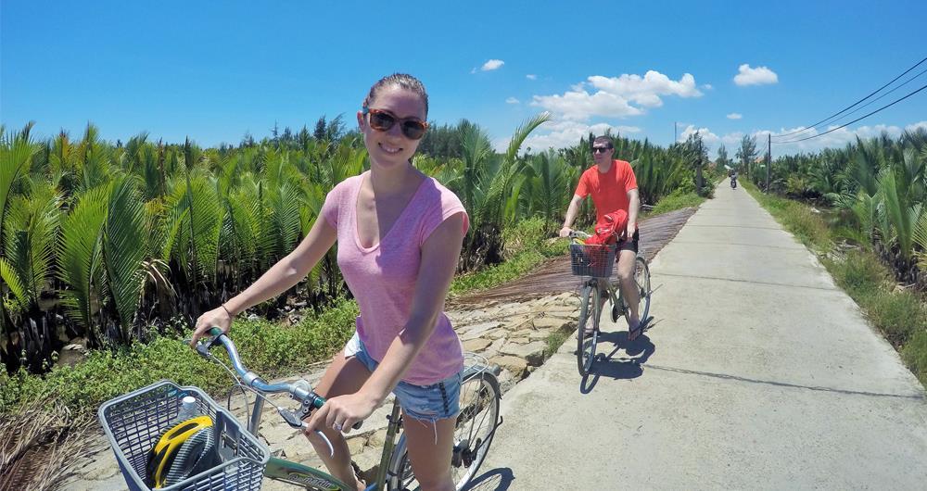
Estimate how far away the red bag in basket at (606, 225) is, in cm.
448.8
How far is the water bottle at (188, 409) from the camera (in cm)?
140.7
